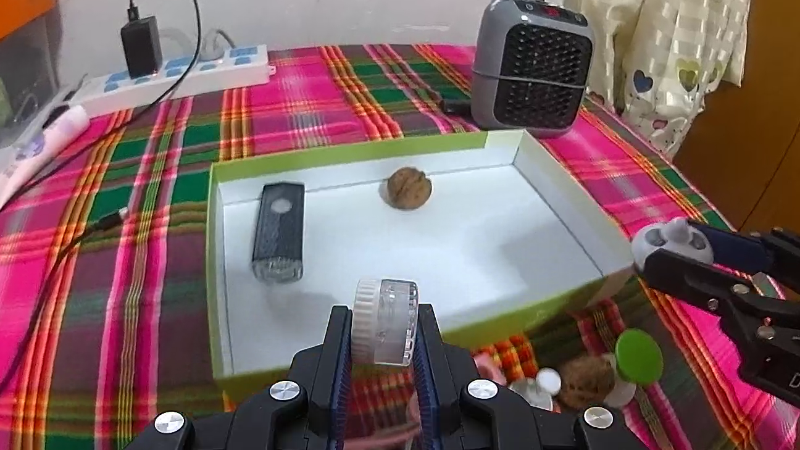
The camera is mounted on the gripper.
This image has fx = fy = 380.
1. Treating the picture as a map oriented with south at the top, which is further south: the grey heater or the green-capped bottle at [637, 356]? Return JSON.
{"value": "the grey heater"}
2. If the black flashlight were pushed to the left in the image, would it end up nearer the photo's centre? Return JSON.
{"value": "no"}
3. In a depth map coloured red for near and blue for far, would the power strip be bluer than the small white bottle at [543, 387]? Return JSON.
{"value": "yes"}
4. Suppose you list the objects from nearest to farthest relative to the camera. Is the walnut listed later than the white lid? Return JSON.
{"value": "yes"}
5. If you cropped inward from the right edge of this photo, which would be cut off first, the white lid or the power strip? Return JSON.
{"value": "the white lid"}
6. If a horizontal line sweeps up the photo from its bottom edge, which would it touch first, the power strip or the green-capped bottle at [637, 356]? Return JSON.
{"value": "the green-capped bottle"}
